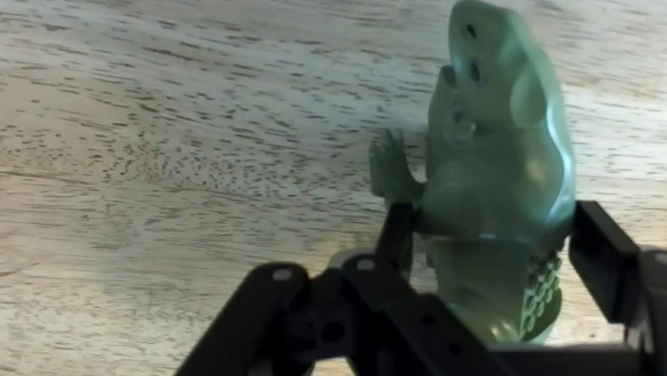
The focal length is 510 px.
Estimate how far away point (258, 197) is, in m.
0.203
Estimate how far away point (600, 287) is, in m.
0.143
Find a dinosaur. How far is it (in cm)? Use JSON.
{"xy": [500, 143], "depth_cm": 14.2}
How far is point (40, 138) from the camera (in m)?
0.187
